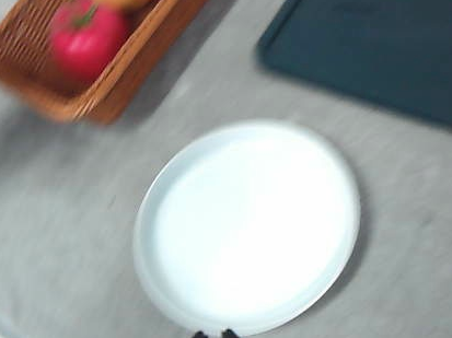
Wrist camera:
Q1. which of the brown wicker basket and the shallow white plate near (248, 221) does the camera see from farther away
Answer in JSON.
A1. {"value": "brown wicker basket"}

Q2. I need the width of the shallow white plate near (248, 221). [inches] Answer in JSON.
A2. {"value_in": 7.4}

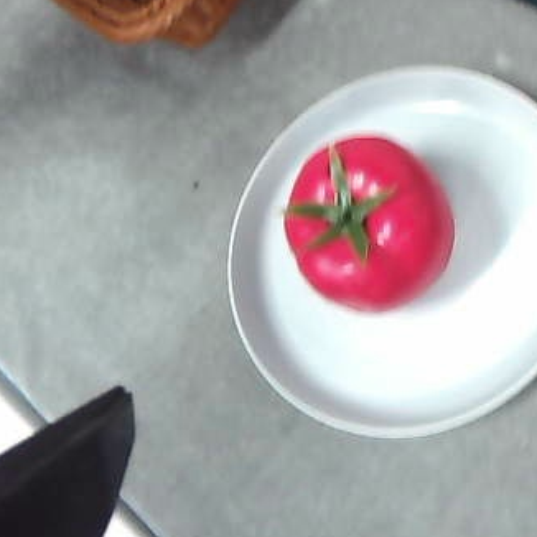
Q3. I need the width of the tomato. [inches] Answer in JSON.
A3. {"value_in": 2.8}

